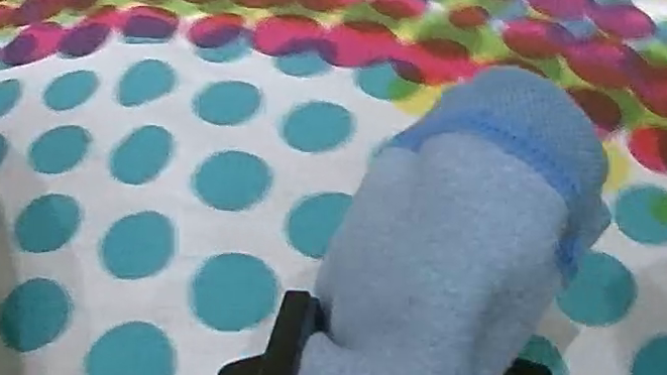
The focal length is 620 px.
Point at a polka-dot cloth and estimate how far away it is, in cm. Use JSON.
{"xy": [171, 109], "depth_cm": 21.2}
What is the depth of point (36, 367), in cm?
13.9
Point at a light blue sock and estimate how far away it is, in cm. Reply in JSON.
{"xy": [479, 210], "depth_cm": 9.4}
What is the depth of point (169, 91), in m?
0.218
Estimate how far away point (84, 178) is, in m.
0.188
